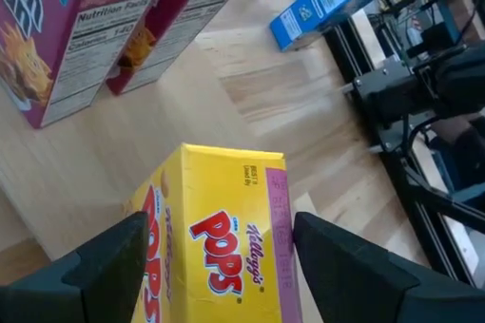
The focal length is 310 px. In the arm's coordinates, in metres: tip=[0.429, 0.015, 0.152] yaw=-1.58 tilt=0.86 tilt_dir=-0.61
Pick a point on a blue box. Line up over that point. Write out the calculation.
Blue box: pixel (311, 15)
Going straight down, the gripper lands at: (226, 227)
Gap right in the image ≈ 0.210 m
Gap up in the image ≈ 0.289 m
Image right, in the arm's axes = (cos(yaw), sin(yaw)) = (cos(-1.58), sin(-1.58)) = (-0.009, -1.000)
Image up, in the arm's axes = (-sin(yaw), cos(yaw)) = (1.000, -0.009)
Move = gap right × image right + gap up × image up = 0.210 × (-0.009, -1.000) + 0.289 × (1.000, -0.009) = (0.287, -0.213) m
Goal = tip + move = (0.429, 0.015) + (0.287, -0.213) = (0.716, -0.198) m
Length of the move = √(0.287² + (-0.213)²) = 0.357 m
Lined up before moving (within 0.02 m)? 0.357 ≥ 0.02, so no
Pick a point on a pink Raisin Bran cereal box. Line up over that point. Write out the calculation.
Pink Raisin Bran cereal box: pixel (50, 41)
Going straight down, the gripper lands at: (226, 227)
Gap right in the image ≈ -0.064 m
Gap up in the image ≈ 0.073 m
Image right, in the arm's axes = (cos(yaw), sin(yaw)) = (cos(-1.58), sin(-1.58)) = (-0.009, -1.000)
Image up, in the arm's axes = (-sin(yaw), cos(yaw)) = (1.000, -0.009)
Move = gap right × image right + gap up × image up = -0.064 × (-0.009, -1.000) + 0.073 × (1.000, -0.009) = (0.074, 0.063) m
Goal = tip + move = (0.429, 0.015) + (0.074, 0.063) = (0.503, 0.078) m
Length of the move = √(0.074² + 0.063²) = 0.097 m
Lined up before moving (within 0.02 m)? 0.097 ≥ 0.02, so no
